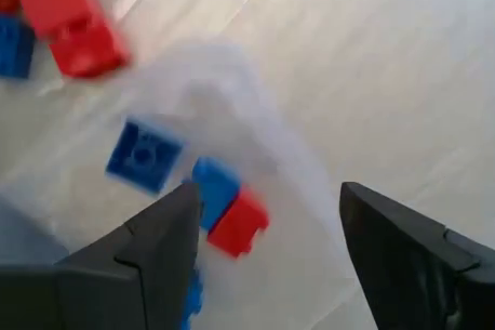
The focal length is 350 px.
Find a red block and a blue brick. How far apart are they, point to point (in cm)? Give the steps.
Red block: at (244, 218), depth ≈ 18.3 cm
Blue brick: at (216, 179), depth ≈ 18.1 cm
Difference in the image plane ≈ 2.5 cm
Depth difference = 18.3 - 18.1 = 0.2 cm
Distance = √(difference in the image plane² + depth difference²) = √(2.5² + 0.2²) = 2.5 cm
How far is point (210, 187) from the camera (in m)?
0.181
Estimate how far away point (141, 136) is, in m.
0.185
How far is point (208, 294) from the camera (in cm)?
22.2
